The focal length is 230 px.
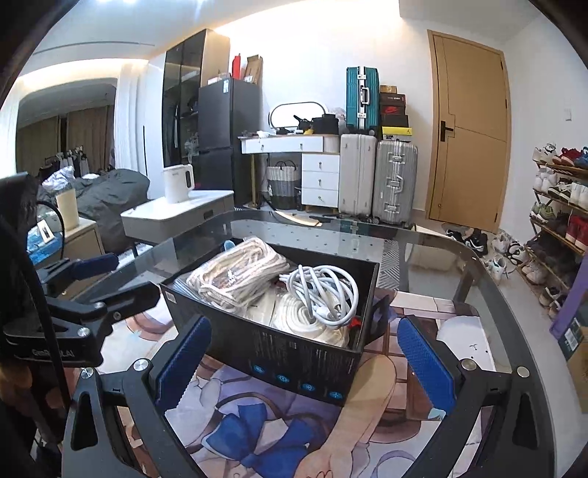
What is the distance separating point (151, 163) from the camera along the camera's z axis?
253.9 centimetres

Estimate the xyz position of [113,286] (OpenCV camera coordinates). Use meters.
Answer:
(-0.347, 0.057, 0.295)

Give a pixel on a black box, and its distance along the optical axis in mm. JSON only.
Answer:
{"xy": [294, 353], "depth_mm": 138}

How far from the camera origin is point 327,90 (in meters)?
1.869

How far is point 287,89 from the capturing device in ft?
6.535

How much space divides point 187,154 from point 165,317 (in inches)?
109.71

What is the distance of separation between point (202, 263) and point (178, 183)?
1216 mm

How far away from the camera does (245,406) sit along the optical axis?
0.487ft

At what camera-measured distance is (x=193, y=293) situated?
0.180 metres

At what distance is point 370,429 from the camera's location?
0.426 ft

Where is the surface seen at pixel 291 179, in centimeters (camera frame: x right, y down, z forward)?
(-13.2, -71.5, 206.2)

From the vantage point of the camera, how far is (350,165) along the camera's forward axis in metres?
1.754

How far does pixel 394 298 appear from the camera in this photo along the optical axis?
0.283m

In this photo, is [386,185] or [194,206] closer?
[194,206]

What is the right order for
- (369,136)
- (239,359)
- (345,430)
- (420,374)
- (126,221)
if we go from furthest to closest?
(369,136)
(126,221)
(239,359)
(345,430)
(420,374)

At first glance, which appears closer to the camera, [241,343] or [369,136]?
[241,343]

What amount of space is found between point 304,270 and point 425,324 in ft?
0.557

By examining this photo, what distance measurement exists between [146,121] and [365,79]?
297.5 cm
